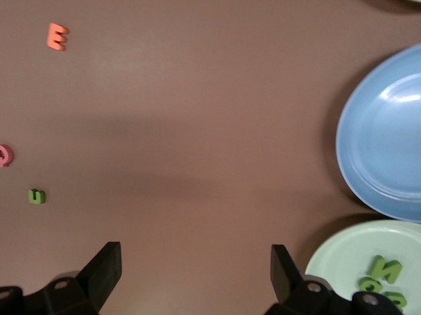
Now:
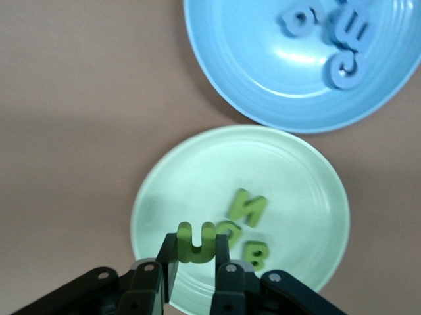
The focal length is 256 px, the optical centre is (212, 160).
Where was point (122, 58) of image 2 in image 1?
[288, 177]
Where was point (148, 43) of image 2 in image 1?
[305, 167]
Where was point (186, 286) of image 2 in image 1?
out of view
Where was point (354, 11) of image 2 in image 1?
out of view
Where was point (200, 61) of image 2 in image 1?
[349, 184]
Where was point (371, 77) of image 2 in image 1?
out of view
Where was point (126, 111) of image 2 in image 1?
[292, 208]
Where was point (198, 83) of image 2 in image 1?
[342, 187]
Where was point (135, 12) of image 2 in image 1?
[296, 150]
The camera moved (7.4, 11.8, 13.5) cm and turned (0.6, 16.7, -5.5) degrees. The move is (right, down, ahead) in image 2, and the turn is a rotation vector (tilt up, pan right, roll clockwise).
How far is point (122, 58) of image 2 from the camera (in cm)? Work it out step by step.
Match in image 1: (288, 177)
Lens distortion: small
With the camera's turn undone = (288, 177) rotated by (-0.6, -16.7, 5.5) degrees = (209, 182)
Parallax in y = 182 - 58 = 124 px
Pixels from centre = 182 - 160 = 22 px
Depth = (focal length × move down - pixels from centre × move ahead) / parallax = (256 × 11.8 - 22 × 13.5) / 124 = (3020.8 - 297) / 124 = 2723.8 / 124 = 22.0 cm
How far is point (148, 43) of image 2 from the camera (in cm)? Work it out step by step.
Match in image 1: (305, 167)
Lens distortion: small
With the camera's turn undone = (305, 167) rotated by (-0.6, -16.7, 5.5) degrees = (226, 174)
Parallax in y = 174 - 43 = 131 px
Pixels from centre = 174 - 160 = 14 px
Depth = (focal length × move down - pixels from centre × move ahead) / parallax = (256 × 11.8 - 14 × 13.5) / 131 = (3020.8 - 189) / 131 = 2831.8 / 131 = 21.6 cm
